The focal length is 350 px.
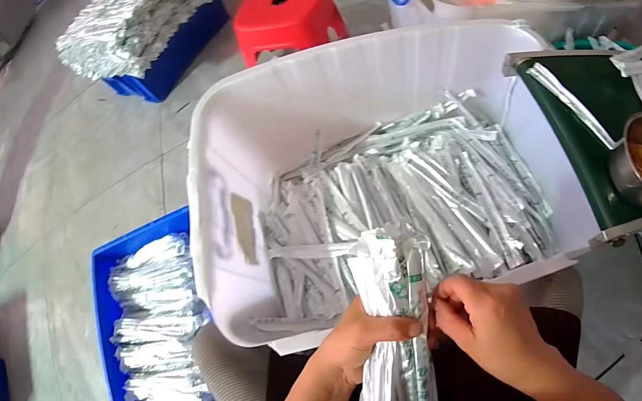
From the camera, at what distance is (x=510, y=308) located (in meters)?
0.22

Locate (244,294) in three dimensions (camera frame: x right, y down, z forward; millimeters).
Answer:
(-144, 167, 616)

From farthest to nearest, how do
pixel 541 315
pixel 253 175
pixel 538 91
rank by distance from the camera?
pixel 253 175, pixel 538 91, pixel 541 315

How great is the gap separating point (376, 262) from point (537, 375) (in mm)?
160

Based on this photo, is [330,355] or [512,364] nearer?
[512,364]

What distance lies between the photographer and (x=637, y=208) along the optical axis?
1.150 feet

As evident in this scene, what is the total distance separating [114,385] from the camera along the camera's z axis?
0.71 meters

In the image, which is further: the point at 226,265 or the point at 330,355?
the point at 226,265

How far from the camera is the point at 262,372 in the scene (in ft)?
1.49

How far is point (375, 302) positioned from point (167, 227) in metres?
0.73

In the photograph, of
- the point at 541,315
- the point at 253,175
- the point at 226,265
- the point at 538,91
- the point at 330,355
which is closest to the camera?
the point at 330,355

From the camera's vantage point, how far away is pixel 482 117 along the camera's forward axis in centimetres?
87.7

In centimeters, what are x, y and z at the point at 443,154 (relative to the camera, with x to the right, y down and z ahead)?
(25.6, -10.4, 71.3)

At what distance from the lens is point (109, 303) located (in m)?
0.82

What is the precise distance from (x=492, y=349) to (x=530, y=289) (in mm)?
256

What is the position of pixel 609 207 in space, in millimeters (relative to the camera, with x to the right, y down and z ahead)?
(408, -11, 378)

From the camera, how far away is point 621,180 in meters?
0.36

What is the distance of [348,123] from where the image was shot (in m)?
0.85

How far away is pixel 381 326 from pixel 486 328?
8.3cm

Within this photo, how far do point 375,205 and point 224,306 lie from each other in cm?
34.3

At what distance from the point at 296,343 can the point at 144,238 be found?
2.027 ft

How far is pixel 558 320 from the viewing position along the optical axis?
0.38 m
